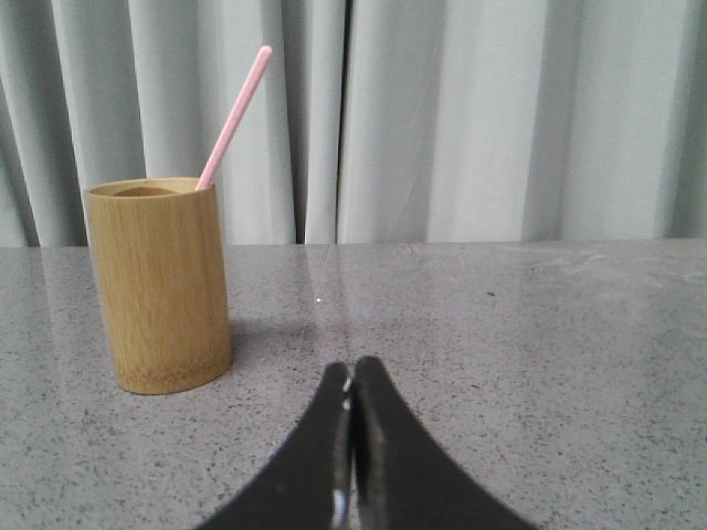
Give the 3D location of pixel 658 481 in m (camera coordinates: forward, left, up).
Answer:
(0.264, -0.149, -0.111)

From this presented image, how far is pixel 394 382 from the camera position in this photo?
0.359m

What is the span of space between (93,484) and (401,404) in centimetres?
24.2

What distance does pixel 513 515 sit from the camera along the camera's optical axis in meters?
0.063

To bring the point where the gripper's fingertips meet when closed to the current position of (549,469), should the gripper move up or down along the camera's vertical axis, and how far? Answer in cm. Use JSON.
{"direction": "down", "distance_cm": 7.7}

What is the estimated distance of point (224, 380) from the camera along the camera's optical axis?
1.197ft

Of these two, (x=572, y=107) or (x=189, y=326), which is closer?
(x=189, y=326)

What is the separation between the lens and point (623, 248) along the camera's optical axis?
0.649 meters

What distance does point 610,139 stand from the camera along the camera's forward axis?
0.673 metres

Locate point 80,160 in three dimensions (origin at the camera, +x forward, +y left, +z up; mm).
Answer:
(687, 338, 115)

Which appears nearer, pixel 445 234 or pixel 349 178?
pixel 349 178

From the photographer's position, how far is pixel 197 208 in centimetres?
33.1

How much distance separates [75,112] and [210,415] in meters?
0.503

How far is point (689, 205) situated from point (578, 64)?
231 millimetres

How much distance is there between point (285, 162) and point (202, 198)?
355 millimetres

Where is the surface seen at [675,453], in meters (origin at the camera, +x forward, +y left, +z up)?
(0.283, -0.168, -0.104)

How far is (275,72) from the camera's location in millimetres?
646

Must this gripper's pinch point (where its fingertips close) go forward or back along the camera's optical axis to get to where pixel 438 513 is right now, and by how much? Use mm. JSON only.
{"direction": "back", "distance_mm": 54}

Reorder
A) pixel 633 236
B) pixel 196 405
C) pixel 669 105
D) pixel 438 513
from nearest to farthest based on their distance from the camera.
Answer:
pixel 438 513 < pixel 196 405 < pixel 669 105 < pixel 633 236

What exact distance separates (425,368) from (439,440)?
8.0 cm

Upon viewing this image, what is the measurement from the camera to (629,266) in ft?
1.910

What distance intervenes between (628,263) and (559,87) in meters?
0.223

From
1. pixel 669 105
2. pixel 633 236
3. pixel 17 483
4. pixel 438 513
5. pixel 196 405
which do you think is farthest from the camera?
pixel 633 236

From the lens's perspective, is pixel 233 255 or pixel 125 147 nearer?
pixel 233 255

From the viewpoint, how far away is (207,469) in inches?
11.00

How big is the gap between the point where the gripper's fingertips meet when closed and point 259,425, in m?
0.217

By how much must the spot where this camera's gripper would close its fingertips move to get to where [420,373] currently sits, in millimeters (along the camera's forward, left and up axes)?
(253, -45, -51)
